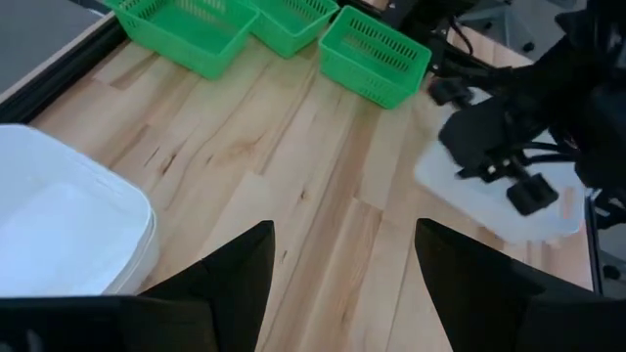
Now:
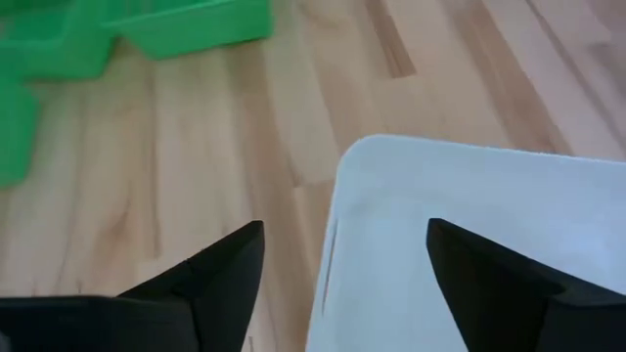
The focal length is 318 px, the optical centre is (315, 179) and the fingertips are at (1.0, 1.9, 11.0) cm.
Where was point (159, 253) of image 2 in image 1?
[263, 173]
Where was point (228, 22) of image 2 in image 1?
[377, 89]
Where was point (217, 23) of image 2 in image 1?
[371, 85]
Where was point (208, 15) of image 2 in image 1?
[371, 79]
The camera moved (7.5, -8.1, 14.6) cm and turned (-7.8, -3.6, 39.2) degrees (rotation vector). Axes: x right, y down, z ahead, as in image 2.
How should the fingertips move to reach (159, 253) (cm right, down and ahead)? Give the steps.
Same point in image 1: (263, 173)
Lens distortion: small
With the camera's turn undone = (263, 173) rotated by (7.8, 3.6, -39.2) degrees = (275, 161)
Parallax in x = 275 - 159 = 116 px
Pixels from centre = 275 - 315 = -40 px
Depth = (focal length · move right - pixels from centre · move ahead) / parallax = (318 · 7.5 - (-40) · 14.6) / 116 = (2385 - (-584)) / 116 = 2969 / 116 = 25.6 cm
Right of the camera = (x - centre x) · depth / focal length = (159 - 315) · 25.6 / 318 = -12.6 cm
Down from the camera = (y - centre y) · depth / focal length = (253 - 179) · 25.6 / 318 = 6.0 cm
Offset = (right, down, depth) - fingertips = (-12.6, 6.0, 25.6) - (1.0, 1.9, 11.0) = (-13.6, 4.1, 14.6) cm
Is that point where the fingertips would close? no
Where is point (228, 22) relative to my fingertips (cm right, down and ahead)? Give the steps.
Same point in image 1: (377, 89)
Lens distortion: small
With the camera's turn undone = (377, 89) rotated by (7.8, 3.6, -39.2) degrees = (310, 15)
Parallax in x = 310 - 228 = 82 px
Pixels from centre = 310 - 315 = -5 px
Depth = (focal length · move right - pixels from centre · move ahead) / parallax = (318 · 7.5 - (-5) · 14.6) / 82 = (2385 - (-73)) / 82 = 2458 / 82 = 30.0 cm
Right of the camera ≈ -8.3 cm
Down from the camera ≈ -14.9 cm
Offset = (right, down, depth) - fingertips = (-8.3, -14.9, 30.0) - (1.0, 1.9, 11.0) = (-9.3, -16.8, 19.0) cm
Is that point where the fingertips would close? no
